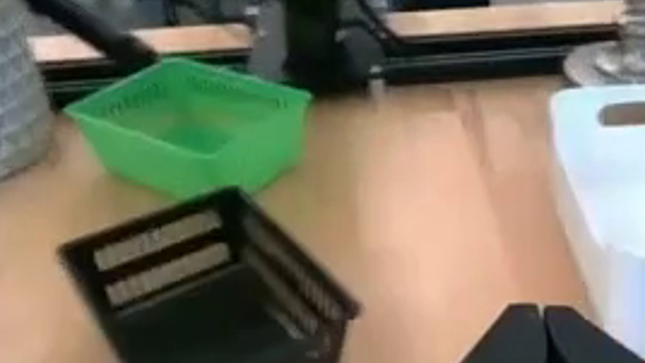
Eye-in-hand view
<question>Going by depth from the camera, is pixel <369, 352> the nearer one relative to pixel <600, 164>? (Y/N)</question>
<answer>Y</answer>
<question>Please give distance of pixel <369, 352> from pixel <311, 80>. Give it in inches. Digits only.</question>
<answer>14</answer>
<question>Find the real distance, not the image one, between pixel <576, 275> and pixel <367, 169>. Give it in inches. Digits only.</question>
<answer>8</answer>
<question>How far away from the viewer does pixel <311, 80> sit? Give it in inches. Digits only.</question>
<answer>29</answer>
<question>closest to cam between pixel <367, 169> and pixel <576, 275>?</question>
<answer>pixel <576, 275></answer>
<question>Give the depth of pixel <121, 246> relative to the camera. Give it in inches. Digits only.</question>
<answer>19</answer>
